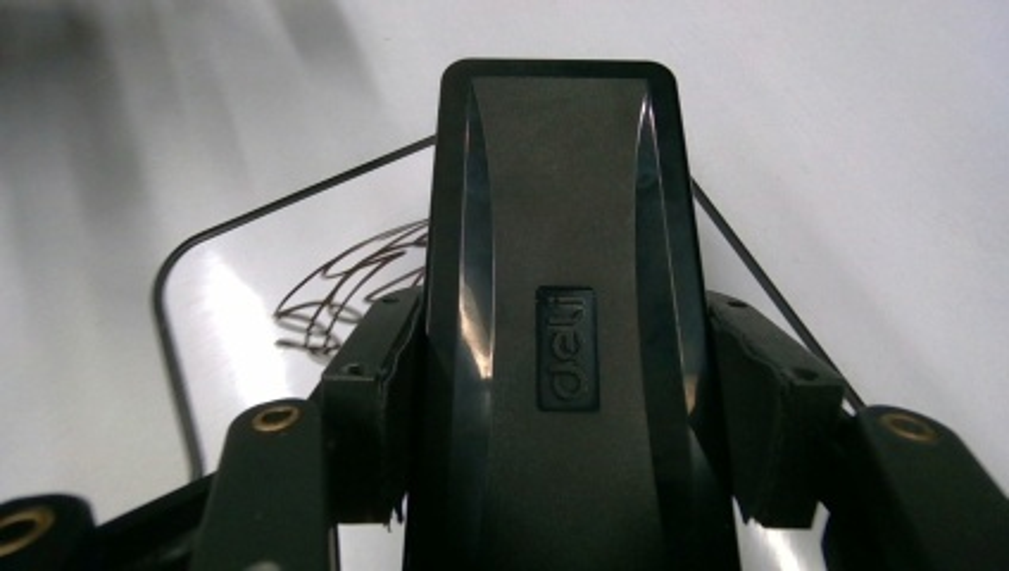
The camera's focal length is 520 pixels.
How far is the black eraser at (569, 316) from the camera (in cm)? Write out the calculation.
Physical size ~ 4.2 cm
Endpoints: (427, 309), (702, 324)
Size in the image = sqrt((702 - 427)**2 + (324 - 309)**2) = 275 px
Distance = focal length * physical size / size in the image = 520 * 4.2 / 275 = 7.9 cm
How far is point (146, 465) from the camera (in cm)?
13.7
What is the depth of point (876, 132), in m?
0.172
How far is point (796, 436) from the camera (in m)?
0.062
